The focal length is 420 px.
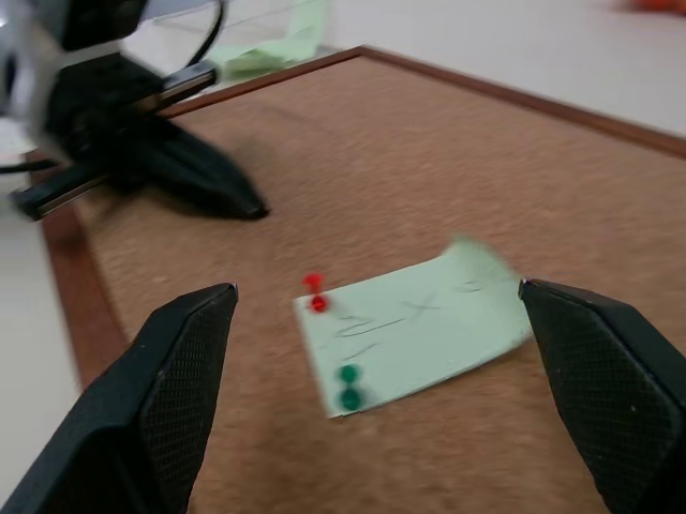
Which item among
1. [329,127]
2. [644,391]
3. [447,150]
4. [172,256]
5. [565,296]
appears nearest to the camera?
[644,391]

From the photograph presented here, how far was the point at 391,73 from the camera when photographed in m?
0.34

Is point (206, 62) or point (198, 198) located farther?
point (206, 62)

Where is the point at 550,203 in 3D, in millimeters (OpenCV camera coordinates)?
(98, -24, 193)

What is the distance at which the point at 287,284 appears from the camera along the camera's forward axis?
169 millimetres

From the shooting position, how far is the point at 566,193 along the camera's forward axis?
0.651ft

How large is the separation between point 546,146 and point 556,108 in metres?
0.05

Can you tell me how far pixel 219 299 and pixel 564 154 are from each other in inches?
8.19

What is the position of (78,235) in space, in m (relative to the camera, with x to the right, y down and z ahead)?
(-0.127, -0.011, 0.206)

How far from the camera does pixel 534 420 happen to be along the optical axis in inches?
4.70

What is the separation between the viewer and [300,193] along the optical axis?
21.8 centimetres

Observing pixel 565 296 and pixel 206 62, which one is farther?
pixel 206 62

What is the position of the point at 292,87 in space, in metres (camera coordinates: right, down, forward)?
(-0.036, -0.136, 0.337)

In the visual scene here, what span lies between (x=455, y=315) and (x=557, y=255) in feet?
0.18

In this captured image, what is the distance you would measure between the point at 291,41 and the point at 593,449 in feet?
1.47

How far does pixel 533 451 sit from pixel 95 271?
0.591 feet

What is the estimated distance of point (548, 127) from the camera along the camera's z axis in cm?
24.8

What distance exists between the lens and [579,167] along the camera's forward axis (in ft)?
0.70

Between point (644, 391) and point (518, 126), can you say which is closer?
point (644, 391)

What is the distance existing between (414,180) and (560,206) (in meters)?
0.07

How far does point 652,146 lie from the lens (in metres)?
0.22

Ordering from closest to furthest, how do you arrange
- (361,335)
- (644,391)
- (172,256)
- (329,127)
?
(644,391) → (361,335) → (172,256) → (329,127)

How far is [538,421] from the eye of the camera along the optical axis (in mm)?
119
